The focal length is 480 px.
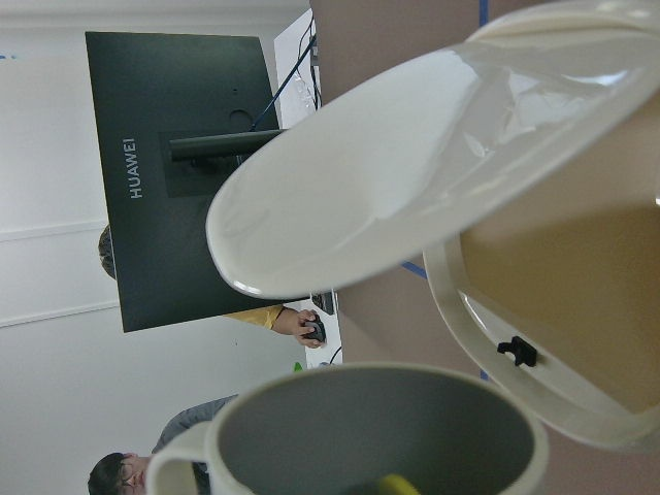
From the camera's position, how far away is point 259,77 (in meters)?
0.93

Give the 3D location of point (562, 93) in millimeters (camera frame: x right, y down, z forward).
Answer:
(49, -32, 101)

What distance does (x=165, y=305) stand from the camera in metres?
0.78

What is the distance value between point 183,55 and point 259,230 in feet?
2.91

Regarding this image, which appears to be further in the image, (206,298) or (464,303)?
(206,298)

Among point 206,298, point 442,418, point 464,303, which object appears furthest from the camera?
point 206,298

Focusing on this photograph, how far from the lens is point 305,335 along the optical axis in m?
1.35

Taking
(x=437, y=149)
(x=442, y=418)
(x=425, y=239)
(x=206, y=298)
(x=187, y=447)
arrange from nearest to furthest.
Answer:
(x=425, y=239)
(x=437, y=149)
(x=187, y=447)
(x=442, y=418)
(x=206, y=298)

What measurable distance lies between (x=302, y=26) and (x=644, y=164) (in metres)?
1.02

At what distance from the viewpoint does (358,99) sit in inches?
6.07

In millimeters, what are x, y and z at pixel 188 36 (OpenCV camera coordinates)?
(-270, -395, 898)

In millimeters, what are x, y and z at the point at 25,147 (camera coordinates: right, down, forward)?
(-1460, -468, 2269)

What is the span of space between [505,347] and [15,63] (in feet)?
8.77

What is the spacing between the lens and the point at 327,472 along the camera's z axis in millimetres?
154

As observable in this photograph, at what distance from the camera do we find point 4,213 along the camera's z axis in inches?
89.99

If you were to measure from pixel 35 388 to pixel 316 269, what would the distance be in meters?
2.91

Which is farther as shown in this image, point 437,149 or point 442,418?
point 442,418

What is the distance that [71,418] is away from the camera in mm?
2541

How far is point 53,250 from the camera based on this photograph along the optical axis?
2.38 metres

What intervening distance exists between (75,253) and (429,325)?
236.2cm

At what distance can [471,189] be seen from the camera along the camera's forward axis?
0.281 ft

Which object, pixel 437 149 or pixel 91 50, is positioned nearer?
pixel 437 149
